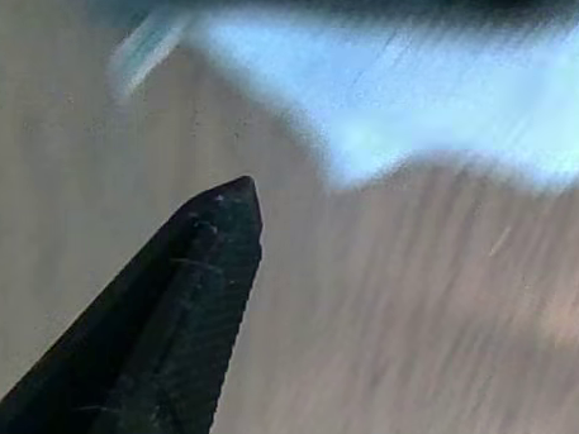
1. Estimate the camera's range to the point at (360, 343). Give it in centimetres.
around 27.1 centimetres
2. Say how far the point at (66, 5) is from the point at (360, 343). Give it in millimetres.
around 129 millimetres
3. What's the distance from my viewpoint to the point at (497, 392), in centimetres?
around 26.7 centimetres
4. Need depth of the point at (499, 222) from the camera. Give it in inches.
around 9.3 inches
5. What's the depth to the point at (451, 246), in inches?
around 9.7 inches
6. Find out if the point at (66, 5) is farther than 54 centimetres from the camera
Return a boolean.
false
